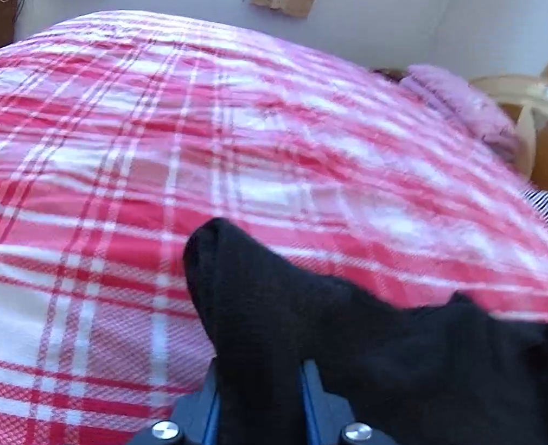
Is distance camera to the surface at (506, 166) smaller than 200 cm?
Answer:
Yes
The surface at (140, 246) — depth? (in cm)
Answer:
Measured from the camera, the surface at (140, 246) is 19.2 cm away.
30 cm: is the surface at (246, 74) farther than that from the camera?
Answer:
Yes
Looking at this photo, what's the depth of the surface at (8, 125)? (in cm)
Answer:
The z-distance from the camera to the surface at (8, 125) is 23.6 cm.
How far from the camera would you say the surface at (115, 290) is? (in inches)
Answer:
The distance from the camera to the surface at (115, 290) is 6.4 in.
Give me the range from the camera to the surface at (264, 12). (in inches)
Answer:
In camera coordinates, the surface at (264, 12) has a depth of 73.6 in.
